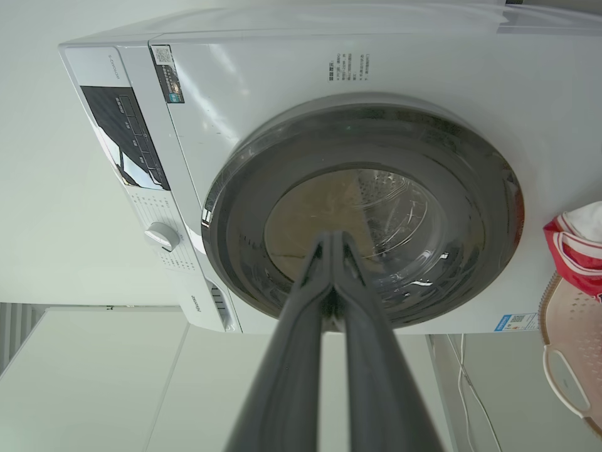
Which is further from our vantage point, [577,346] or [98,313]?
[98,313]

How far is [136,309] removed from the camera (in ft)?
5.567

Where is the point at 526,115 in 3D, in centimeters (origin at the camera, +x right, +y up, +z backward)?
(28.7, 14.2, -36.4)

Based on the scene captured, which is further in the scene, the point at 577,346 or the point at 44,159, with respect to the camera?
the point at 44,159

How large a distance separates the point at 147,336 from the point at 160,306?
0.591ft

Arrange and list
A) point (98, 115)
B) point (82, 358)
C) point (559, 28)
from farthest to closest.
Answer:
point (82, 358) → point (98, 115) → point (559, 28)

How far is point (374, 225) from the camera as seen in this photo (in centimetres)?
55.1

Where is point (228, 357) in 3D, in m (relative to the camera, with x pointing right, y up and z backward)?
(-0.327, -0.595, -1.443)

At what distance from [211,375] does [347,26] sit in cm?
142.9

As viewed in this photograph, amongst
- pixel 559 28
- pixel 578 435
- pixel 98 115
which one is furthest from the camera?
pixel 578 435

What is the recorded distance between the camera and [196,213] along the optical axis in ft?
1.671

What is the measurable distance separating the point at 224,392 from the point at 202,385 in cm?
10.5

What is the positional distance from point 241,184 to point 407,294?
37.8 cm

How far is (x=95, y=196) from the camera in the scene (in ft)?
4.123

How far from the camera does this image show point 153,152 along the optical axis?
0.448 meters

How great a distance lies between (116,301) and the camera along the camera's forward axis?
1.708 m

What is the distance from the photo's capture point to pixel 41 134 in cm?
110.7

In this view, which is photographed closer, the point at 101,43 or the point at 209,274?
the point at 101,43

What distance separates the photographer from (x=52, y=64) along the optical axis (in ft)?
3.078

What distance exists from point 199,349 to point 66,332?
70.3 cm

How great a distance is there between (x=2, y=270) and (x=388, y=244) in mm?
1928

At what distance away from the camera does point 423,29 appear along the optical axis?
1.055 ft

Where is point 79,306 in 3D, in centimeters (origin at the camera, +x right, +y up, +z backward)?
(-118.3, -42.7, -174.4)
